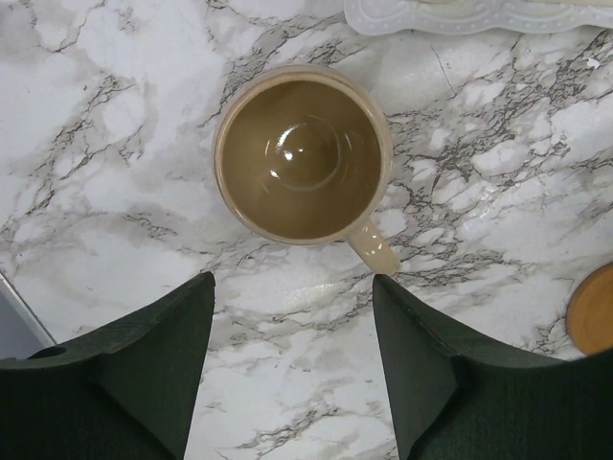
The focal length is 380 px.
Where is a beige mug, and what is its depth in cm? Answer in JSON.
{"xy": [303, 141], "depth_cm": 26.1}
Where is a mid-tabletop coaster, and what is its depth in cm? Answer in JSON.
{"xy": [590, 306], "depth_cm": 29.4}
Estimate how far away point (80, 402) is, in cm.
6.3
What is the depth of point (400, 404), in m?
0.11
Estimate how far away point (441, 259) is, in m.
0.29
